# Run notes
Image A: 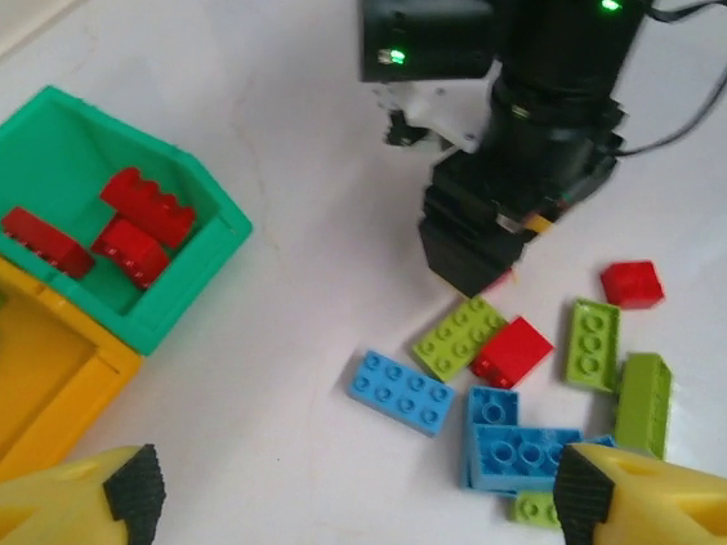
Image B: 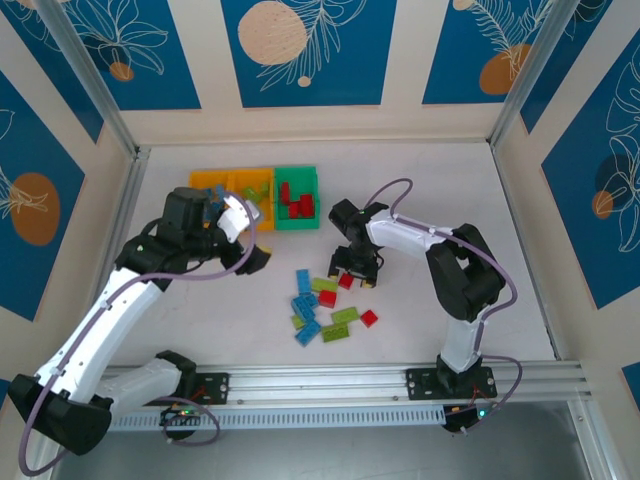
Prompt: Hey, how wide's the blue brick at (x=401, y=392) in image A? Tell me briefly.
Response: Close to 34mm.

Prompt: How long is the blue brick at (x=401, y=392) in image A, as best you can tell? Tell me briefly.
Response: close to 65mm

